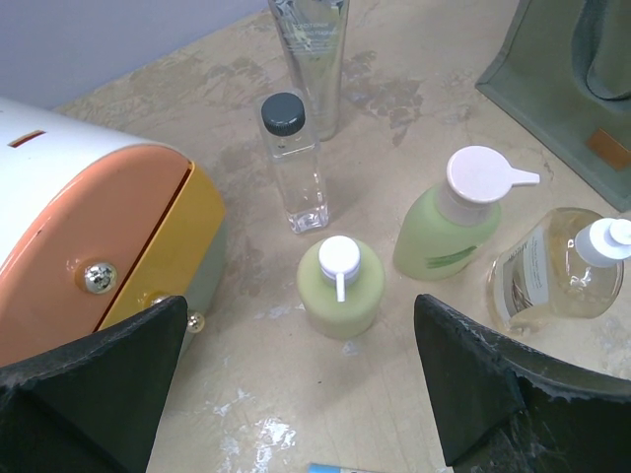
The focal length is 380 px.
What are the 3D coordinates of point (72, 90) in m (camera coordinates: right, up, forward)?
(-0.370, 0.223, 0.565)

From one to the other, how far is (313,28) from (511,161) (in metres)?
0.30

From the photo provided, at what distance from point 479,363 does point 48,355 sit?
0.332ft

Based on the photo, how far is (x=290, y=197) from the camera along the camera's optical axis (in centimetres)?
37.9

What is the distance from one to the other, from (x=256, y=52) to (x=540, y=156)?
430 mm

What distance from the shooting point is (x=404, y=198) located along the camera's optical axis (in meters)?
0.47

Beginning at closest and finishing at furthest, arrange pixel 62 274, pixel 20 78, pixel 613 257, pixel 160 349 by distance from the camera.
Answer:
pixel 160 349 → pixel 62 274 → pixel 613 257 → pixel 20 78

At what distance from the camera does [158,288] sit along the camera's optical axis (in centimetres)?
30.4

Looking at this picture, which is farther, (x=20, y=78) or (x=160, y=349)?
(x=20, y=78)

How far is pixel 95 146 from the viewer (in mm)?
239

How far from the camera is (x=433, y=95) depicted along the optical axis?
0.53 metres

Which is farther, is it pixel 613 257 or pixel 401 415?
pixel 401 415

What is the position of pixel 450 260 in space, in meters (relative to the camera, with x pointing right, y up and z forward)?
(0.122, -0.019, 0.360)

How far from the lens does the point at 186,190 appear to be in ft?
0.99

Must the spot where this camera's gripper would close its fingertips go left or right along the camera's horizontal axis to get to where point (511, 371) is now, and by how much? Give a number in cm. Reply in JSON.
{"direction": "right", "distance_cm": 4.7}

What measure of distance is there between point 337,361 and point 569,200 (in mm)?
338

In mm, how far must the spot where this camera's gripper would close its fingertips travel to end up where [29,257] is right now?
157

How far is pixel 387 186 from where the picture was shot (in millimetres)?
483

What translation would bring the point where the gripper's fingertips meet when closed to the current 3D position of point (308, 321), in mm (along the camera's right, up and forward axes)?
(-6, -66, 278)

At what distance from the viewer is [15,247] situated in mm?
199

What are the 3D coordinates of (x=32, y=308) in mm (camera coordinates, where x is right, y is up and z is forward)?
(-160, -38, 210)

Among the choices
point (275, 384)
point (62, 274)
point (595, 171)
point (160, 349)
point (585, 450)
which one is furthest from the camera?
point (595, 171)

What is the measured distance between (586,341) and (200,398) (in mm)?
412

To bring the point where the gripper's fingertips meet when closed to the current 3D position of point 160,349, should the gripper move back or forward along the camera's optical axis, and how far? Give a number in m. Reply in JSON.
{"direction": "back", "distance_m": 0.026}

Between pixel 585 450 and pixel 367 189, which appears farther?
pixel 367 189

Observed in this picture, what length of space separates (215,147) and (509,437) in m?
0.51

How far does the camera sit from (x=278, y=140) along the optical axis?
0.32m
